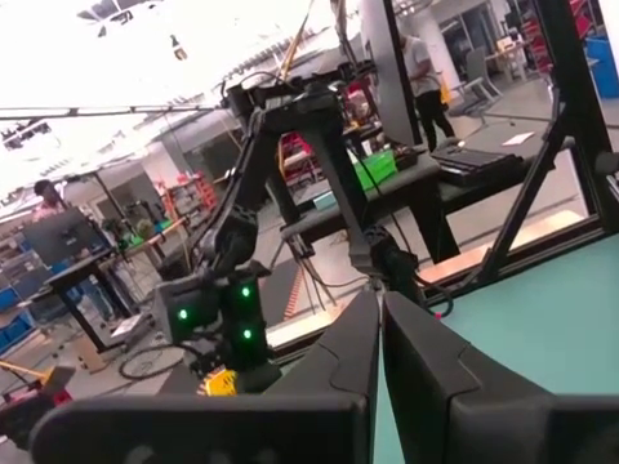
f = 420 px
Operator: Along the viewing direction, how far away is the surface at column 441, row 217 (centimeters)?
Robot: Roughly 106.0 centimeters.
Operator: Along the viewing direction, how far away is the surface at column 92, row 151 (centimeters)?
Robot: Roughly 472.7 centimeters.
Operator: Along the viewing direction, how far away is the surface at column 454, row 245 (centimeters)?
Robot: Roughly 108.9 centimeters.
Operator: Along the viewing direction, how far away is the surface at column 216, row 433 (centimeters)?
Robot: Roughly 3.5 centimeters.
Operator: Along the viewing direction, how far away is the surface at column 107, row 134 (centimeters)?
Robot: Roughly 473.2 centimeters.
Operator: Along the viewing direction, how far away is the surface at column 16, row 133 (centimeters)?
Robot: Roughly 454.0 centimeters.
